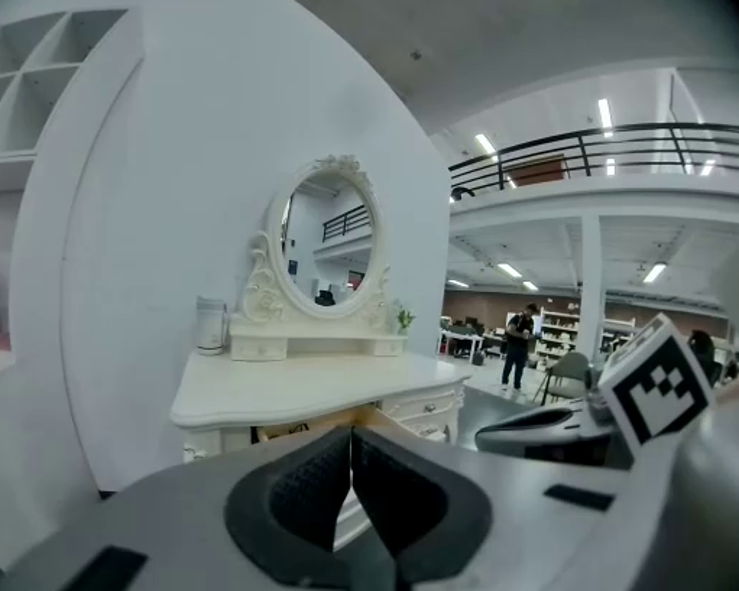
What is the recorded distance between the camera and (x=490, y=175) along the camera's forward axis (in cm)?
322.3

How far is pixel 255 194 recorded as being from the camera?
27.88 inches

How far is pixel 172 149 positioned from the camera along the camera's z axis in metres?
0.505

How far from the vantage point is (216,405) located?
310 mm

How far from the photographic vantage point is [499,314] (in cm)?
634.1

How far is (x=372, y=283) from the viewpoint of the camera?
1021 mm

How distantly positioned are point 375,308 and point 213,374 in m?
0.742

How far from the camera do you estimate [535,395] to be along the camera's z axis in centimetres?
291.8

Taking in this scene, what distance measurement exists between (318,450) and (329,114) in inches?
48.60

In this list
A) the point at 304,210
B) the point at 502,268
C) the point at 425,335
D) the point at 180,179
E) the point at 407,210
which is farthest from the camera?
the point at 502,268

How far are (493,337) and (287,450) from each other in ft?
24.119

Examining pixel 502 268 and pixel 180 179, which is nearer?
pixel 180 179

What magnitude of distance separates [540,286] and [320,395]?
25.396 feet

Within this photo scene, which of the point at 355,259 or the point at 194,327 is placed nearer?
the point at 194,327

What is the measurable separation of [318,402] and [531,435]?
38.8cm

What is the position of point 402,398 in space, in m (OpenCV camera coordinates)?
(0.104, 0.303, 0.603)

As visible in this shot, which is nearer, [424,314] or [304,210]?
[304,210]

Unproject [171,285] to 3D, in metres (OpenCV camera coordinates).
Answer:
(-0.645, -0.048, 0.549)

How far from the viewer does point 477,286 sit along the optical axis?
21.337ft

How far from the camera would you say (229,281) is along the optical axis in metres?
0.671

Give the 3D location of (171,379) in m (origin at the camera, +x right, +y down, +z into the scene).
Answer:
(-0.671, 0.276, 0.531)

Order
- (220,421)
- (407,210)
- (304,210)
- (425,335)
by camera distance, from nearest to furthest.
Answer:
(220,421), (304,210), (407,210), (425,335)

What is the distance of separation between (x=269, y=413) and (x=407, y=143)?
5.024 ft
